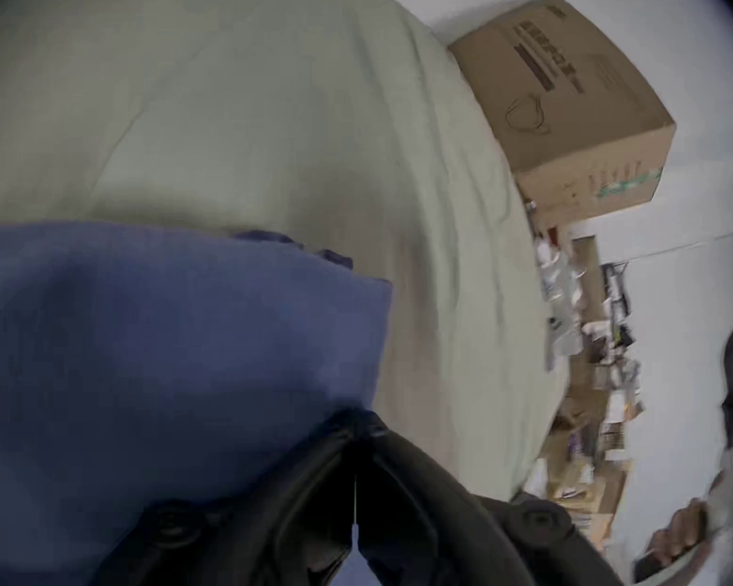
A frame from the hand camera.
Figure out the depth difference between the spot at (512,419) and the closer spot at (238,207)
18.1 cm.
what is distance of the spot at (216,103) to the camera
8.5 cm.
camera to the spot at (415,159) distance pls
18.8 cm.
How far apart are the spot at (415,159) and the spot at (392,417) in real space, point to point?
17.9 cm.
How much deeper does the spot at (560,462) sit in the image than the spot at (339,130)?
66.3 cm.
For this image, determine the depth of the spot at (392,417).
12.7 cm.
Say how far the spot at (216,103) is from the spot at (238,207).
5.4 cm.
